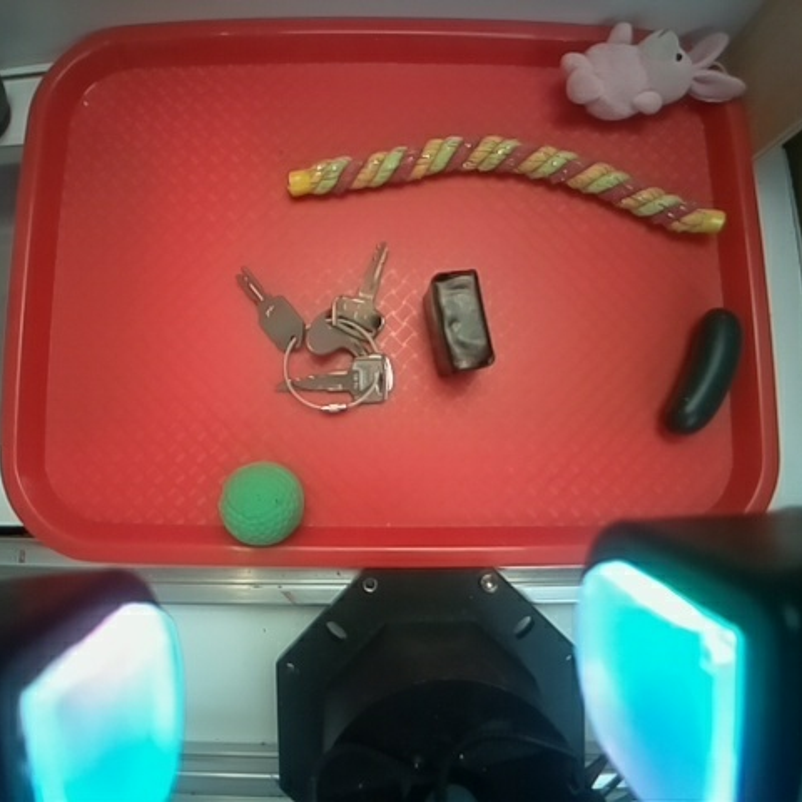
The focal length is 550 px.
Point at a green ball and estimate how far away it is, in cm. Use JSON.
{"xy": [261, 502], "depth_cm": 27.2}
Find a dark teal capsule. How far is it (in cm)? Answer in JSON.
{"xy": [704, 371], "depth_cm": 28.5}
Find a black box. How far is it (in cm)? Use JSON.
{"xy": [461, 318], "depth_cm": 26.3}
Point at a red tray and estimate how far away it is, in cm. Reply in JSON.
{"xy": [146, 203], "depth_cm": 30.8}
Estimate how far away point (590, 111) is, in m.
0.296
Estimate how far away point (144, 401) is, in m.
0.300
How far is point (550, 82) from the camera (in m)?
0.314
